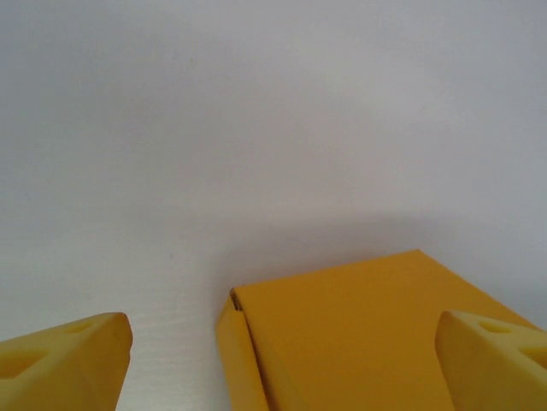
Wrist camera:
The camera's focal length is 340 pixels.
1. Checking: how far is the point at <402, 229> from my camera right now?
0.270m, roughly.
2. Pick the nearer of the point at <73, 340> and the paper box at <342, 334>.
The point at <73, 340>, by the look of it.
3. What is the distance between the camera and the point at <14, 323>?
Somewhere near 0.155m.
